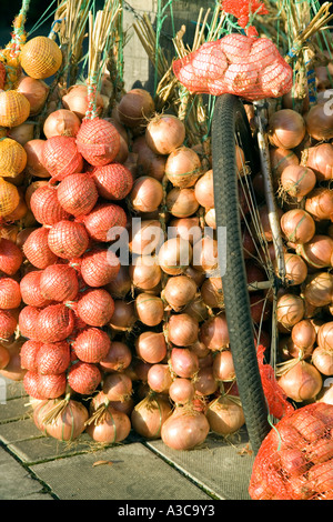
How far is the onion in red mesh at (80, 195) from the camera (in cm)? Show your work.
Opposite edges: (77, 173), (77, 217)
Physical size ≈ 19.5 cm
Size in the image = 217 − 173 = 44 px
Focal length ≈ 610 px
Distance = focal length × physical size ÷ size in the image = 610 × 19.5 ÷ 44 = 270.3 cm
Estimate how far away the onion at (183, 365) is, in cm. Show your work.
Opposite edges: (183, 348), (183, 378)
Physical size ≈ 14.0 cm
Size in the image = 378 − 348 = 30 px
Distance = focal length × physical size ÷ size in the image = 610 × 14.0 ÷ 30 = 284.7 cm
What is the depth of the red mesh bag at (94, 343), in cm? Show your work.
Opposite edges: (72, 345), (110, 345)
Physical size ≈ 17.4 cm
Size in the image = 110 − 72 = 38 px
Distance = focal length × physical size ÷ size in the image = 610 × 17.4 ÷ 38 = 279.3 cm
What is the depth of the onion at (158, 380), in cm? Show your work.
Opposite edges: (159, 364), (159, 393)
Physical size ≈ 14.0 cm
Size in the image = 393 − 364 = 29 px
Distance = focal length × physical size ÷ size in the image = 610 × 14.0 ÷ 29 = 294.5 cm
